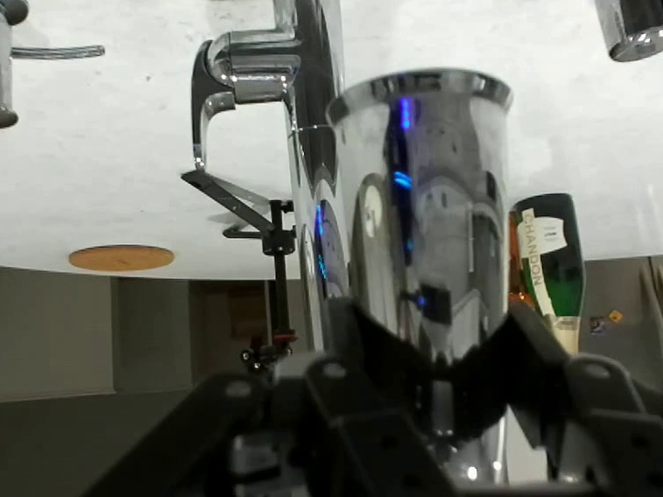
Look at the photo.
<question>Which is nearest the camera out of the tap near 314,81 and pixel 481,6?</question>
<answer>The tap near 314,81.</answer>
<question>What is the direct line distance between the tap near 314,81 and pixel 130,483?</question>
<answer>34.3cm.</answer>
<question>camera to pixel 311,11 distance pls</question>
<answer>41.6cm.</answer>
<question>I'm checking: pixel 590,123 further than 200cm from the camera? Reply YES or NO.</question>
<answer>NO.</answer>
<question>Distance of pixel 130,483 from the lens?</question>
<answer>9.2cm.</answer>
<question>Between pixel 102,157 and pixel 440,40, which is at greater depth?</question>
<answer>Pixel 102,157.</answer>
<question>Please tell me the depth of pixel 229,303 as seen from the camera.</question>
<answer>671.3cm.</answer>
